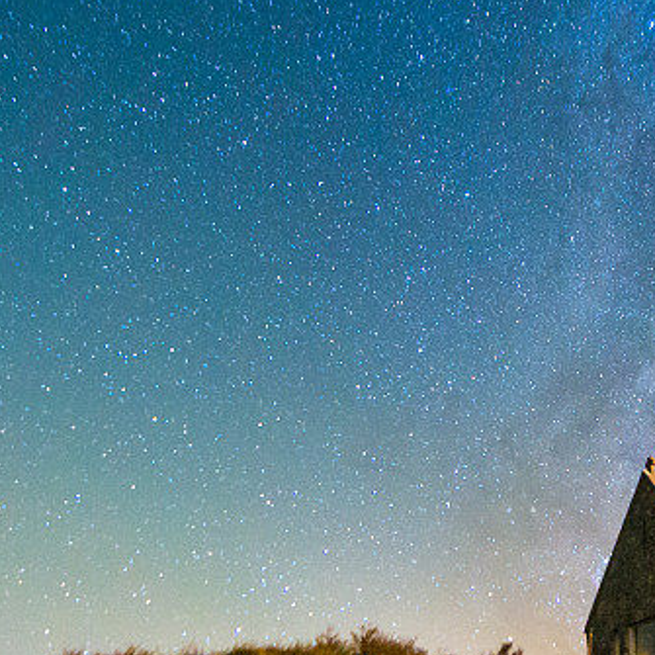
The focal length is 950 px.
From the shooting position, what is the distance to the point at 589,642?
25787mm

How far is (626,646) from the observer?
23808 mm

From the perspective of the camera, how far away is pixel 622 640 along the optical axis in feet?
78.9

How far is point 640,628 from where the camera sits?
23.3 metres
